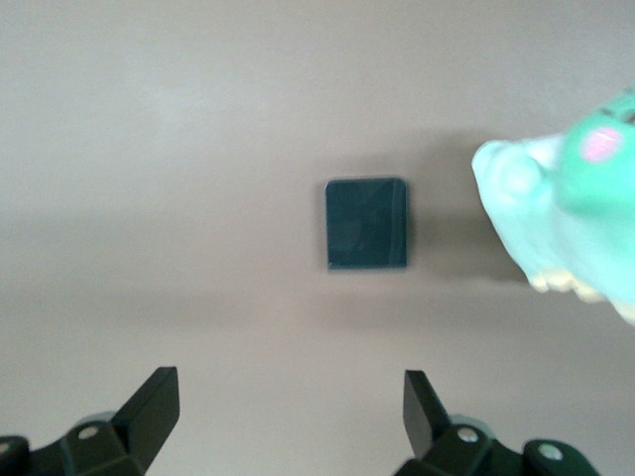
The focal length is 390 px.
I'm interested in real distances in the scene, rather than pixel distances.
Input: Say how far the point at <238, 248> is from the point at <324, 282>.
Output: 3.5 in.
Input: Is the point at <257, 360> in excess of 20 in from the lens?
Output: Nope.
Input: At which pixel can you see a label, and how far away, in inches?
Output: I don't see the label anywhere in the frame.
